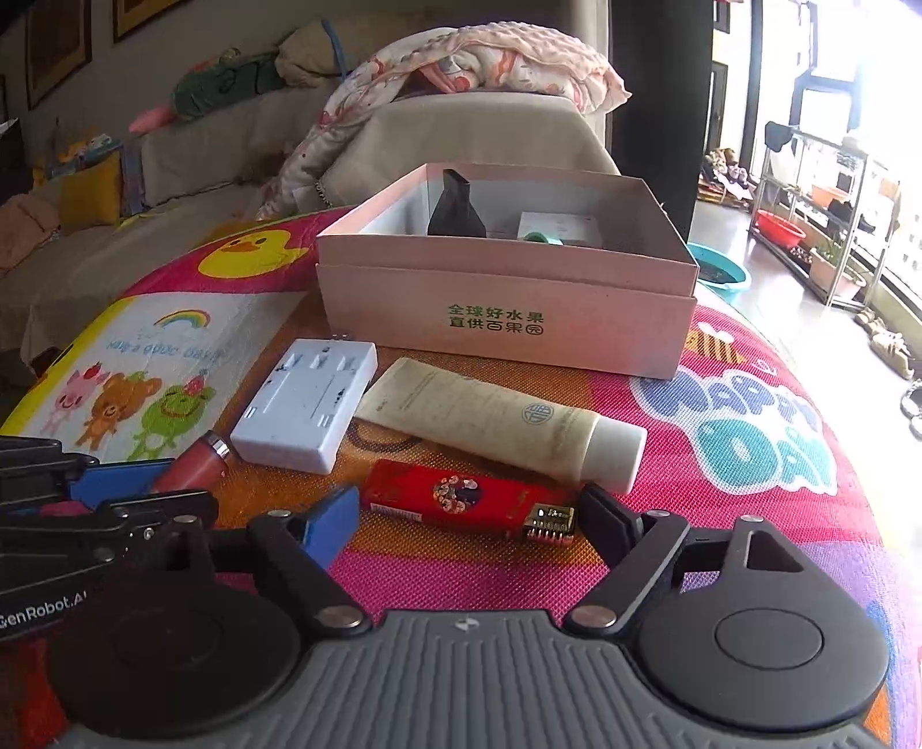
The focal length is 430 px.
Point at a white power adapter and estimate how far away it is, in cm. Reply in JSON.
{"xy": [309, 404], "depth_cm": 18.3}
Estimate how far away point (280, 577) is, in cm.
6.5
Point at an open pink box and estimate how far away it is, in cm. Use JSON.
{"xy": [507, 323], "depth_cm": 21.5}
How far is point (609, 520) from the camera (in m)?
0.105
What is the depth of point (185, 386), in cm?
22.3
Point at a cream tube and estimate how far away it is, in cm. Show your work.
Location: (502, 424)
Endpoints: (491, 460), (511, 390)
Size in the image = √((511 − 491)² + (460 − 390)²) = 73 px
Real size ≈ 3.1 cm
Distance from the camera = focal length × real size / size in the image = 430 × 3.1 / 73 = 18.3 cm
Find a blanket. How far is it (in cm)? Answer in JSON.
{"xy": [473, 58], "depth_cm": 40.8}
